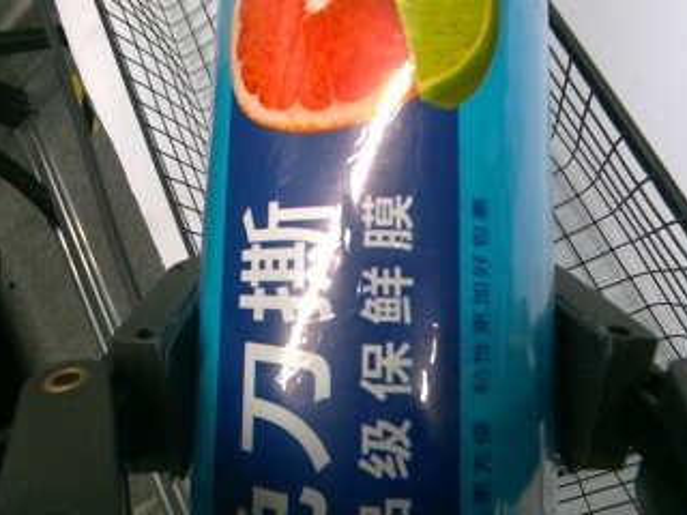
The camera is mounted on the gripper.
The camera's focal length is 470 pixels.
**Is the camera closer to point [574, 116] than to point [391, 434]?
(A) No (B) Yes**
(A) No

**Is the camera closer to point [574, 179] than to point [385, 26]?
(A) No (B) Yes**
(A) No

**Give me the depth of the carton near [372, 267].
(A) 3.4 cm (B) 11.3 cm (C) 20.5 cm (D) 6.2 cm**
(D) 6.2 cm

**Kindly provide the distance between point [574, 116] and the carton near [372, 267].
(A) 6.2 cm (B) 18.1 cm (C) 30.9 cm (D) 10.6 cm**
(B) 18.1 cm

**For this image, determine the depth of point [391, 486].
(A) 3.1 cm (B) 6.1 cm**
(B) 6.1 cm

